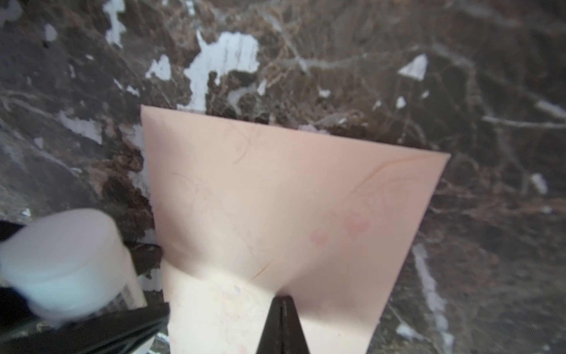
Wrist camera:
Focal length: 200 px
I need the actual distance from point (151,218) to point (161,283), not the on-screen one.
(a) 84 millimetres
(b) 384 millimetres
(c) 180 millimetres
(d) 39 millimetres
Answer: d
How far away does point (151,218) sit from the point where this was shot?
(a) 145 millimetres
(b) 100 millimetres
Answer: b
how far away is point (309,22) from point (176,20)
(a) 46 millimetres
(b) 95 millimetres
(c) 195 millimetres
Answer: a
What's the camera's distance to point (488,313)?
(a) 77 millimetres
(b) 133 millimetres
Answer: a
